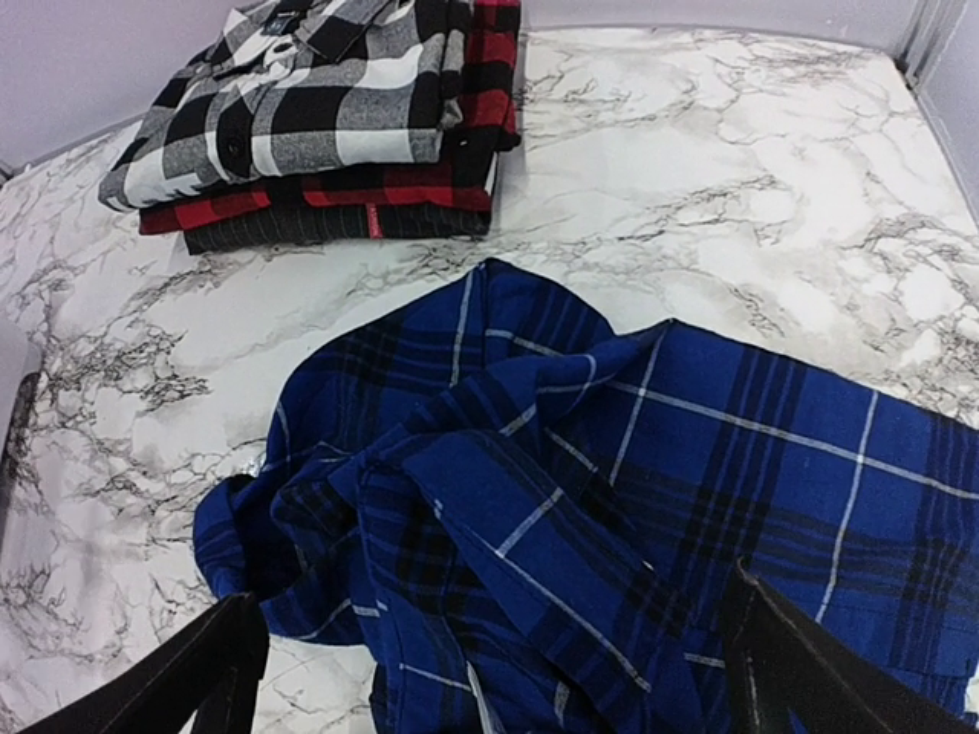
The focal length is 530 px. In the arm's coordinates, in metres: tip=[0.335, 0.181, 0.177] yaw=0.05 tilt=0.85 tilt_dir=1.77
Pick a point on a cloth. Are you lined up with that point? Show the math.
Cloth: at (308, 84)
Going straight down, the gripper lands at: (511, 609)
Offset right in the picture ≈ -0.103 m
Offset up in the picture ≈ 0.254 m
Picture right, in the arm's axes = (cos(yaw), sin(yaw)) = (cos(0.05), sin(0.05)) = (0.999, 0.050)
Picture up, in the arm's axes = (-sin(yaw), cos(yaw)) = (-0.050, 0.999)
Move = offset right × picture right + offset up × picture up = -0.103 × (0.999, 0.050) + 0.254 × (-0.050, 0.999) = (-0.116, 0.249) m
New position = tip + move = (0.335, 0.181) + (-0.116, 0.249) = (0.219, 0.430) m
Length of the move = √((-0.116)² + 0.249²) = 0.275 m
Lined up (within 0.02 m)? 0.275 ≥ 0.02, so no
